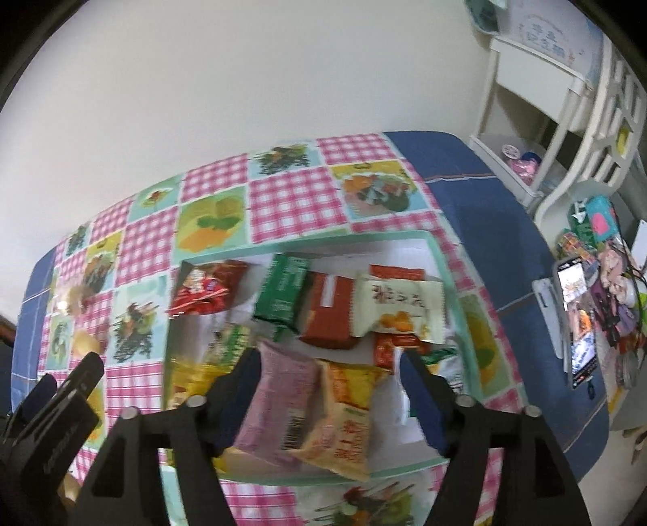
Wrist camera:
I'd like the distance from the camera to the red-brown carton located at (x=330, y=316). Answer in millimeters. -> 221
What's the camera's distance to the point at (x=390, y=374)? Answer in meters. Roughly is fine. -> 0.21
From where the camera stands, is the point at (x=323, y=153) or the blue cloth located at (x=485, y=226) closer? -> blue cloth located at (x=485, y=226)
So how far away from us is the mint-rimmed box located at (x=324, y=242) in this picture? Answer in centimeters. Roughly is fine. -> 27
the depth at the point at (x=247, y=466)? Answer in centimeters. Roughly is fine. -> 18
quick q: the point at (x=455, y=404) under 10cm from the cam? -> yes
